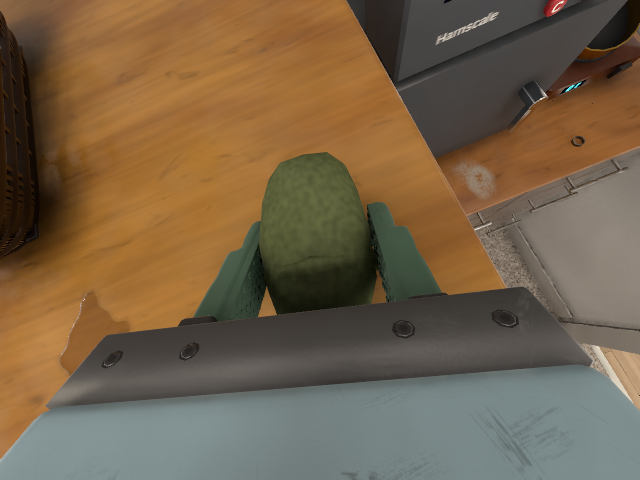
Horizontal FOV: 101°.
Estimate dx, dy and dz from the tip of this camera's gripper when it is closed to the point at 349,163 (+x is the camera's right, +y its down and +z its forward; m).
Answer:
(0.023, -0.052, 0.051)

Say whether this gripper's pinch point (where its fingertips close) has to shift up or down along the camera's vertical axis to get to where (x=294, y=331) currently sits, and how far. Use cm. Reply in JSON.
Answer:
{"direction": "down", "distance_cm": 2.9}

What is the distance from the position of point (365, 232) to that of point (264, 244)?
0.147ft

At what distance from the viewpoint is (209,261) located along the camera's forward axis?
204mm

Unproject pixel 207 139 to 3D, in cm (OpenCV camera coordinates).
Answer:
(-9.8, -8.7, 22.9)

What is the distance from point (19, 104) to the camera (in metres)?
0.246

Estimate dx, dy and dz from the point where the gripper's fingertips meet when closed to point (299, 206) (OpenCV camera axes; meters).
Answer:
(-0.009, -0.007, -0.040)

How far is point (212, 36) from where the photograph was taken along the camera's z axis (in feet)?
0.833

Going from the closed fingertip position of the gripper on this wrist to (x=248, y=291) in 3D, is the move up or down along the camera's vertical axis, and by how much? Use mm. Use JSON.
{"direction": "down", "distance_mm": 29}

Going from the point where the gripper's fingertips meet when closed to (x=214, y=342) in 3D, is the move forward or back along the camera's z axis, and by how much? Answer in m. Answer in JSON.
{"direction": "back", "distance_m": 0.088}

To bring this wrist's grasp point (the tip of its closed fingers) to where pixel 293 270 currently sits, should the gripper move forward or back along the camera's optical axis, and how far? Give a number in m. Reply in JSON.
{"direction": "back", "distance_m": 0.048}

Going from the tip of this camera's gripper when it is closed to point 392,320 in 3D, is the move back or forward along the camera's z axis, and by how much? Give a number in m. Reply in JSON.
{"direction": "back", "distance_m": 0.093}

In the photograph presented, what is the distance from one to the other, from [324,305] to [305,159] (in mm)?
68

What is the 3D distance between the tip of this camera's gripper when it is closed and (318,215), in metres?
0.043

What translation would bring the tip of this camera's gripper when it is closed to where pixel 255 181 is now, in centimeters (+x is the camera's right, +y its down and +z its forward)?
(-5.2, -4.0, 6.0)

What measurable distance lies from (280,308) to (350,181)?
66 millimetres

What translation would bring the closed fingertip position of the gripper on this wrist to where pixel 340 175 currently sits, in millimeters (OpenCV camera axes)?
(10, -22, -32)

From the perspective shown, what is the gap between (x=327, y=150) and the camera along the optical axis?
209mm

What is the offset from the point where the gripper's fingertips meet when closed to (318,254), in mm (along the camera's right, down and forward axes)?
(0, 13, -47)

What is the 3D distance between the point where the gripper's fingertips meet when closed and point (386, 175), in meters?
0.078
